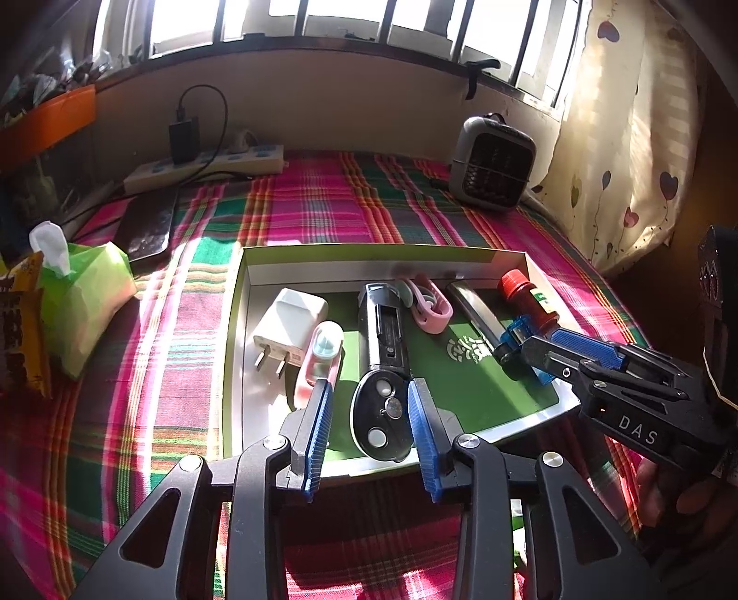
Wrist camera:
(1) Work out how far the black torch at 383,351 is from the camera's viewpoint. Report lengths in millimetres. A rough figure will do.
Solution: Approx. 153 mm
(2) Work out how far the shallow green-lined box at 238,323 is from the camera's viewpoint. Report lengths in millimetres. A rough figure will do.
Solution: Approx. 152 mm
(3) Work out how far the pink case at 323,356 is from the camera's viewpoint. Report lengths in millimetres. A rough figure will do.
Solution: Approx. 143 mm
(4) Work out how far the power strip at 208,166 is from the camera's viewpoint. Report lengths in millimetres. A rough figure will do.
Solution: Approx. 306 mm
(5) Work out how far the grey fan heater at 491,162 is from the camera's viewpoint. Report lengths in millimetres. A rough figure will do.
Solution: Approx. 320 mm
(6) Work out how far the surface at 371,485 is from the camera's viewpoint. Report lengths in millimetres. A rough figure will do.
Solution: Approx. 123 mm
